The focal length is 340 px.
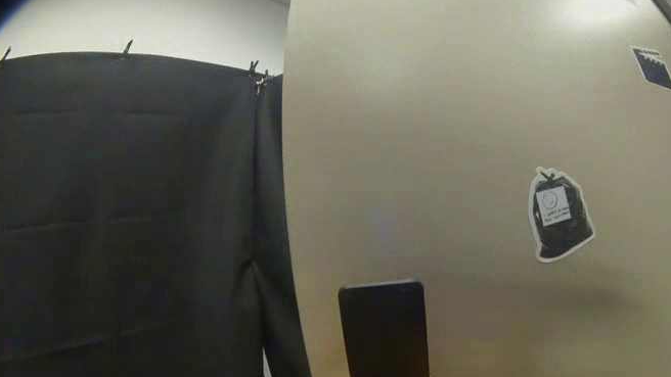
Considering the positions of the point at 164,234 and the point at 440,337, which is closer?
the point at 440,337

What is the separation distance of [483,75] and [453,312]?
0.117 meters

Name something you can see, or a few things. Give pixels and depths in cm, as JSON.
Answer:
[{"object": "door handle", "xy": [385, 361], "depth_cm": 9.4}]

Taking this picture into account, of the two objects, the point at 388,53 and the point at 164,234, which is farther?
the point at 164,234

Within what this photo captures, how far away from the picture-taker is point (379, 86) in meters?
0.144

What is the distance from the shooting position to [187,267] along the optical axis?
0.586 m

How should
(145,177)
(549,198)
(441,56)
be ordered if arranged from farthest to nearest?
(145,177), (441,56), (549,198)

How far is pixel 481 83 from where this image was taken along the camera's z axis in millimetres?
127

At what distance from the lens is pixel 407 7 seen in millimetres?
148

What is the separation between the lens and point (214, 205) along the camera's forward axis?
25.47 inches

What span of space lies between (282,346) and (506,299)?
64.0cm

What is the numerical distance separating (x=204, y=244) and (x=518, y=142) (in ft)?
2.036

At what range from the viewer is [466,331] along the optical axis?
0.112 m

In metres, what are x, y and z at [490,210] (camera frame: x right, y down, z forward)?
(0.060, 0.008, 0.117)

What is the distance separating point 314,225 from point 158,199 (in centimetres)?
54.7

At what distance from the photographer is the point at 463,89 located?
12.9cm

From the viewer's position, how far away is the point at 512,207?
0.114 meters

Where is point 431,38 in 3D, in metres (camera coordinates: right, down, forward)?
(0.040, -0.085, 0.139)
